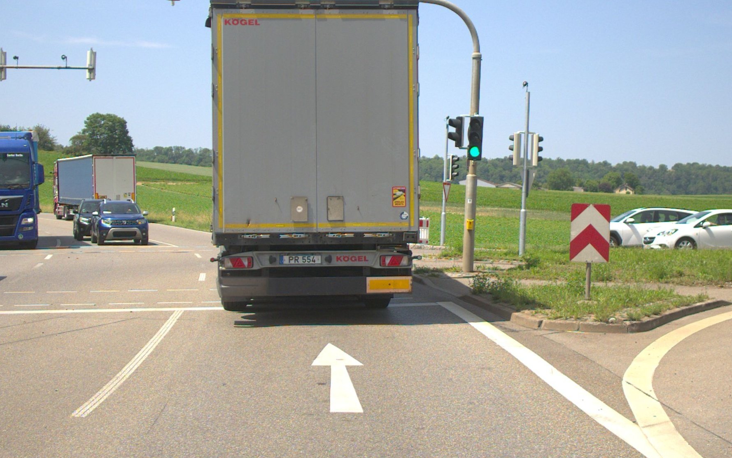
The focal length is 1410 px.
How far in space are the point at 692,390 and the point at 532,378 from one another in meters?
1.43

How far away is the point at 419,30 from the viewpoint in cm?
1674

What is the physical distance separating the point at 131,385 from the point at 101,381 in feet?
1.24

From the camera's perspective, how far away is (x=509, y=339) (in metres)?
15.8

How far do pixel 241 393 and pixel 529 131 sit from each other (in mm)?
26558

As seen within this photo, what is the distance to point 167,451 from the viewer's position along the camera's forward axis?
864 cm

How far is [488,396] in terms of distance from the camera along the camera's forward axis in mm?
11429

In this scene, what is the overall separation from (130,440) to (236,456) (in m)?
0.84

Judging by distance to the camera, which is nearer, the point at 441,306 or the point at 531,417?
the point at 531,417

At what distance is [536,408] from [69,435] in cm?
372

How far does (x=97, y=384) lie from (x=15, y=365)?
1.56m

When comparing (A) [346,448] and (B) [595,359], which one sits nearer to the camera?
(A) [346,448]

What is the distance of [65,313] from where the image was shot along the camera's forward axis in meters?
19.5

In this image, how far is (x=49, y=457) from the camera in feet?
27.9

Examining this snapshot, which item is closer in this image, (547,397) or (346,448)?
(346,448)

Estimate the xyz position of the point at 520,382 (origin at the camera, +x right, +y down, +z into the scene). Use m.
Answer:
(1.36, 1.34, 12.39)

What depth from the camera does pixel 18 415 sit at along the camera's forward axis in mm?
10091

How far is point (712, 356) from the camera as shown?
1453 cm

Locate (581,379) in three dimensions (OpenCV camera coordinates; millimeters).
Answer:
(1939, 1338, 12713)

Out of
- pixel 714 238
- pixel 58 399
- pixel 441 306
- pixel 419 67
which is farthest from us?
pixel 714 238

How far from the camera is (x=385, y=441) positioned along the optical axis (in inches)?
362

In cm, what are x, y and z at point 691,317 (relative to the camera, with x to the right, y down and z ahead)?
(419, 113, 1818)

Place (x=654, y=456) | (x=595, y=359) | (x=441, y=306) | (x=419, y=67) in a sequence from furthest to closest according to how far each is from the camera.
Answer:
(x=441, y=306), (x=419, y=67), (x=595, y=359), (x=654, y=456)
